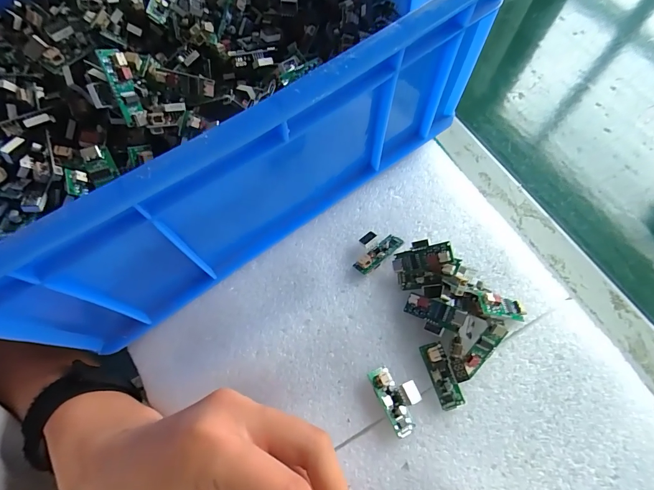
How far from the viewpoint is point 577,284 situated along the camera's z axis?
0.909 feet

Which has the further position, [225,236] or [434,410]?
[225,236]

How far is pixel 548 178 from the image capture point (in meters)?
0.32

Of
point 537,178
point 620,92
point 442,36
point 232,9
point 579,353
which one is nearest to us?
point 442,36

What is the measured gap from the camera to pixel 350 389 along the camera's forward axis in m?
0.22

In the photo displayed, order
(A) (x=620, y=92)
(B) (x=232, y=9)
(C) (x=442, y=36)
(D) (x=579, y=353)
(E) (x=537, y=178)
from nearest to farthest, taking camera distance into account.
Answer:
1. (C) (x=442, y=36)
2. (D) (x=579, y=353)
3. (B) (x=232, y=9)
4. (E) (x=537, y=178)
5. (A) (x=620, y=92)

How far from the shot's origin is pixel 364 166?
0.27 m

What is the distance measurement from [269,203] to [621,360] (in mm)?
251

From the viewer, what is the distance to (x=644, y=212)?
0.31m

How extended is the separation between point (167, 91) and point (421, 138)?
7.45 inches

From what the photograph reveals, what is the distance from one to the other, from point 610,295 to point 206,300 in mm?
302

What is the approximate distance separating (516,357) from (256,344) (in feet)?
0.55

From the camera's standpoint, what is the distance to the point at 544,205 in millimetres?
310

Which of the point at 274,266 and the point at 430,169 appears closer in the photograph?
the point at 274,266

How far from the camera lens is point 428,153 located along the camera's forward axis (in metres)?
0.29

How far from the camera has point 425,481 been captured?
0.658 feet

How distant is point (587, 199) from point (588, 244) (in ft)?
0.15

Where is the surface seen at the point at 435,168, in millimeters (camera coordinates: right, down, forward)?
(87, -61, 285)

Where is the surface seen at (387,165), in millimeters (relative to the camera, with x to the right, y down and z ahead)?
(48, -63, 282)

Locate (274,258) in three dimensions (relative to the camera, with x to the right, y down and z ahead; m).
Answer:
(-0.038, 0.010, 0.255)

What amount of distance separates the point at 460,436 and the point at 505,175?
0.22m

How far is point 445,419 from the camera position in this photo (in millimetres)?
212
